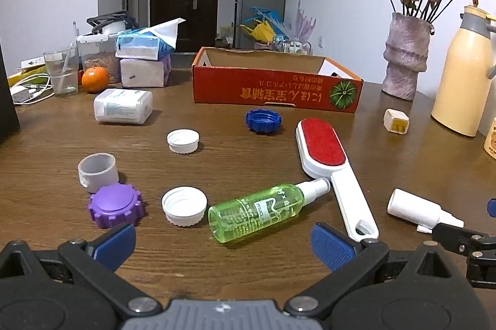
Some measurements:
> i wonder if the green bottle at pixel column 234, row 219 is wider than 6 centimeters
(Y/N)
N
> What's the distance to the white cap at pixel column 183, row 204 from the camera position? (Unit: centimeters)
25 centimeters
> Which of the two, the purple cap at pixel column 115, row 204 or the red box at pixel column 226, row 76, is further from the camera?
the red box
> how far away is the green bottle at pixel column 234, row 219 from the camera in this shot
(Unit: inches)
9 inches
